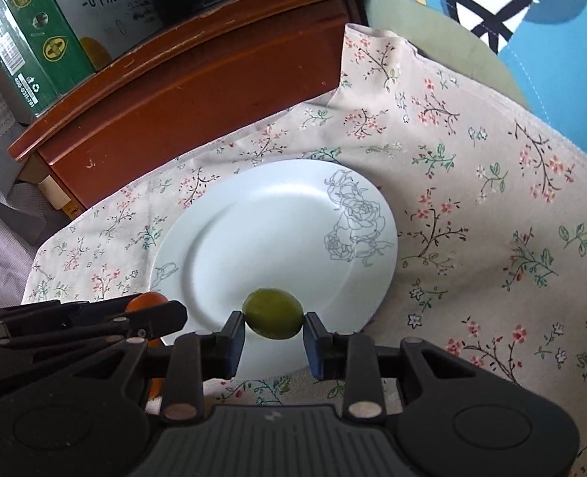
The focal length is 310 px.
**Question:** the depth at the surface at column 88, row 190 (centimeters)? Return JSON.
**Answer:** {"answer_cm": 37.2}

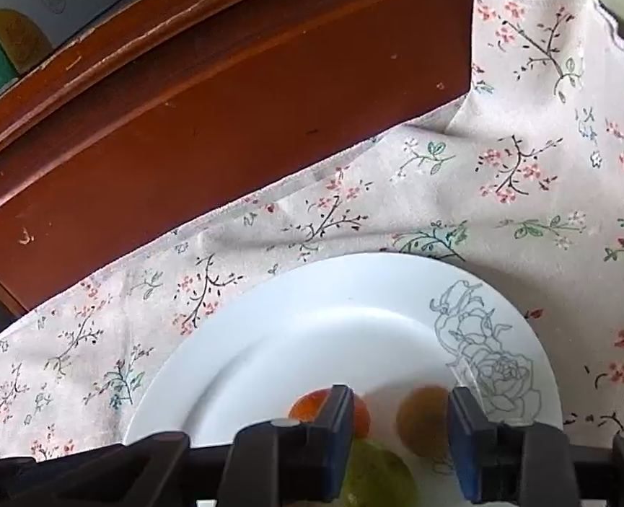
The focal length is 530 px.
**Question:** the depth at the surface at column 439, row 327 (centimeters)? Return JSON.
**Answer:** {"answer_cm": 22.7}

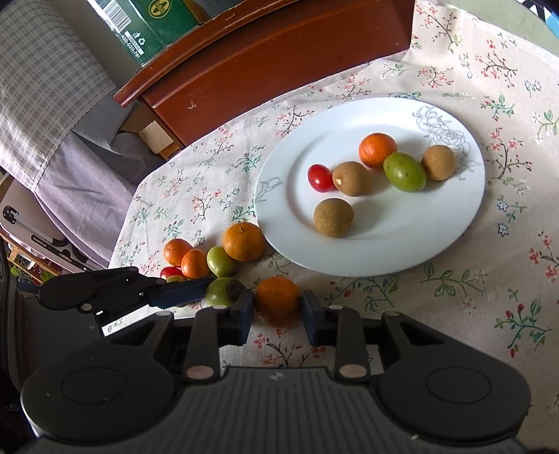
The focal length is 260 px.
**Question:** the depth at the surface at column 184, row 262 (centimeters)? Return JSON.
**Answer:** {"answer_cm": 22.7}

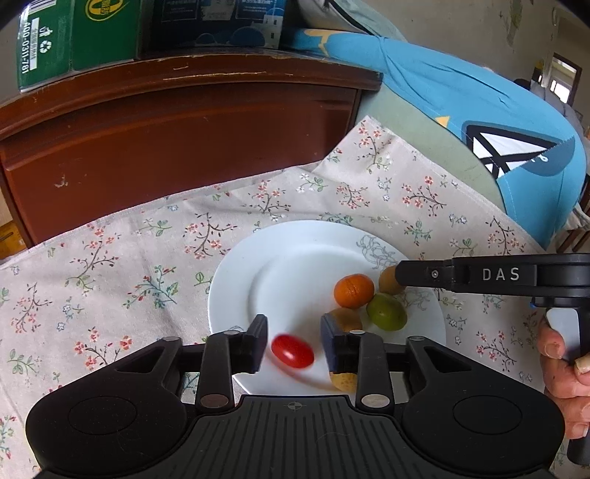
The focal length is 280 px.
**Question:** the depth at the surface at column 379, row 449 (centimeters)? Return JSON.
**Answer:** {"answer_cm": 4.3}

